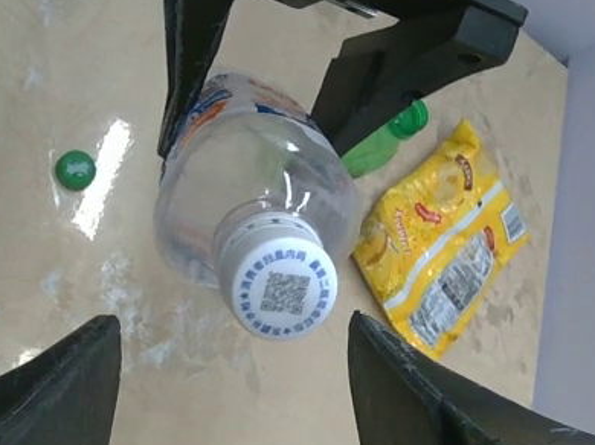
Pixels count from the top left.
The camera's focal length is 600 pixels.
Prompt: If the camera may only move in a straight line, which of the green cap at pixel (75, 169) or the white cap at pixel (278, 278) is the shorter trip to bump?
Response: The white cap

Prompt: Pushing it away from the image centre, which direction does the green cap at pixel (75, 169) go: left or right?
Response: Left

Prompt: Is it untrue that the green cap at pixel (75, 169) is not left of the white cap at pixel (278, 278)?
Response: Yes

